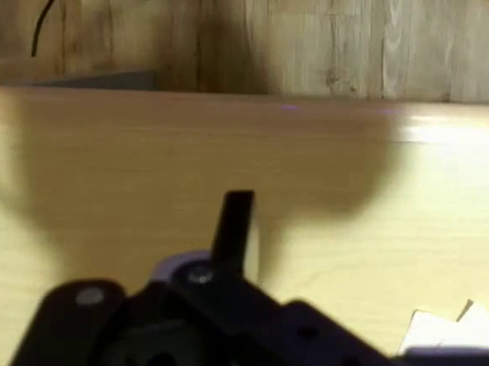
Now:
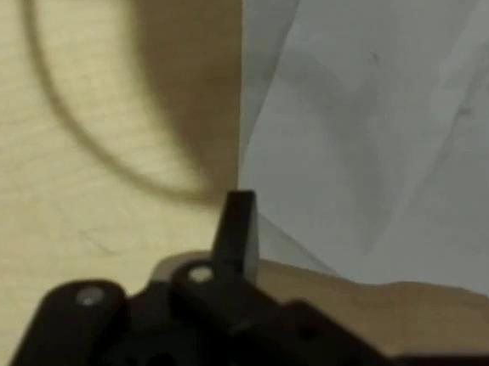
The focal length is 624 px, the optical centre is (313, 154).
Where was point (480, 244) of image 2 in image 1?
out of view
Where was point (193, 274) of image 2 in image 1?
on the gripper
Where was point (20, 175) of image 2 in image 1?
out of view
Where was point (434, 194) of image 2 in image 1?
out of view
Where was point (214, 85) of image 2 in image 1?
out of view
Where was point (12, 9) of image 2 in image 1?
hidden
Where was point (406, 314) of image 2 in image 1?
out of view
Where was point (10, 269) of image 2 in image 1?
out of view
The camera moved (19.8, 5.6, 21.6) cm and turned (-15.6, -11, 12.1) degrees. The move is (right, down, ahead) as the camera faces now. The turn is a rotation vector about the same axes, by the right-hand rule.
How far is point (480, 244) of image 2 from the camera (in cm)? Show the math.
Same point in image 1: out of view, so can't triangulate
Estimated depth ~ 26.5 cm
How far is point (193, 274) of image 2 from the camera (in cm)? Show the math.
Same point in image 1: it moves with the camera, so can't triangulate
Estimated depth ~ 11.5 cm
